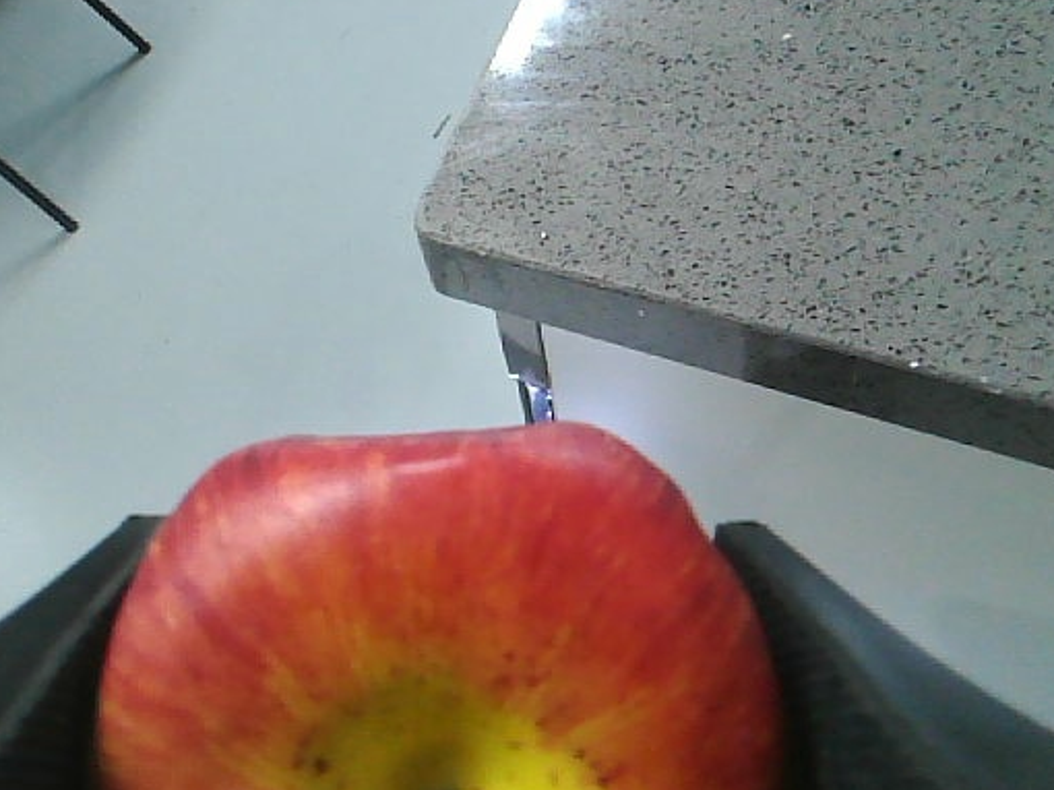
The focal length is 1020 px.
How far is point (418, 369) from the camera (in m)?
1.314
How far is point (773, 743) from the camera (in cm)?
8.9
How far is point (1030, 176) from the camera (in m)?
0.325
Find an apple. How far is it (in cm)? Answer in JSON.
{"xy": [445, 648], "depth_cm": 8.6}
